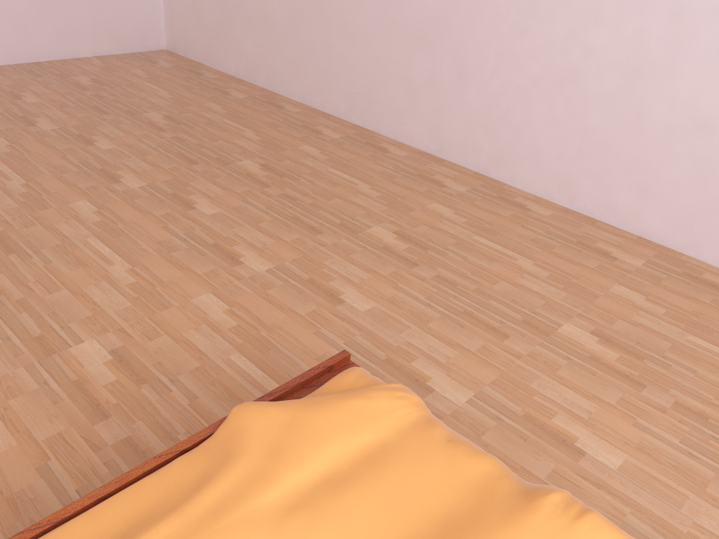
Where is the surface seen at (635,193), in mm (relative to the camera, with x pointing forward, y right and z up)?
(2501, 1107, 306)

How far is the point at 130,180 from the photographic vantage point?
255 centimetres

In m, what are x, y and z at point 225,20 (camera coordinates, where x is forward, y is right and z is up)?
(3.97, -0.86, 1.59)

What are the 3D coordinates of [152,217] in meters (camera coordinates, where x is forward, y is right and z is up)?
(2.30, -0.76, 0.19)

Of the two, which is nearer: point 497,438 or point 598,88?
point 497,438

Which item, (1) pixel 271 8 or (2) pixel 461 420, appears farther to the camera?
(1) pixel 271 8

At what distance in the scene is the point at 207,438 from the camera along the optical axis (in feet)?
3.38

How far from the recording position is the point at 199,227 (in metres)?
2.27

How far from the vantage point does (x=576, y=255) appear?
2343mm

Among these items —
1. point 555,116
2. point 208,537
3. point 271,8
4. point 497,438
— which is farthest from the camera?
point 271,8

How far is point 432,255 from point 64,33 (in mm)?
3152

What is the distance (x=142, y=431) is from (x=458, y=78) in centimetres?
217

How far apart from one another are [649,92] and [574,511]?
6.33 ft

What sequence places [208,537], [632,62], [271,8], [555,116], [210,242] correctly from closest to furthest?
[208,537], [210,242], [632,62], [555,116], [271,8]

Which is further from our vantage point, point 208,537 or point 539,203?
point 539,203

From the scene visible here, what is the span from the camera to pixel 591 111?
2518mm

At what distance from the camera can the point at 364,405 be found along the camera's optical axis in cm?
106

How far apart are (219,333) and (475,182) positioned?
1575 mm

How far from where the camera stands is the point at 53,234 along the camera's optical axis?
2129mm

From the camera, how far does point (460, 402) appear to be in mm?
1589

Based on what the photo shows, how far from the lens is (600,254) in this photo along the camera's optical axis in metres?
2.37

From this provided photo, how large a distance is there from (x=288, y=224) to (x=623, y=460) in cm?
140

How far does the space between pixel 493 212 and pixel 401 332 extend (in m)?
1.00
